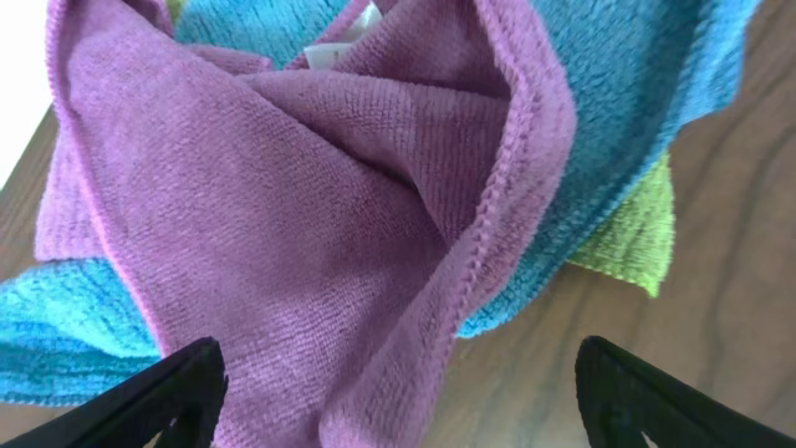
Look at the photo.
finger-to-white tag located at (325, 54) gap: 4 in
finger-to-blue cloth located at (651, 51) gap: 4 in
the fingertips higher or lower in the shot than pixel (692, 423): higher
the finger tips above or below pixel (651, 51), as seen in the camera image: below
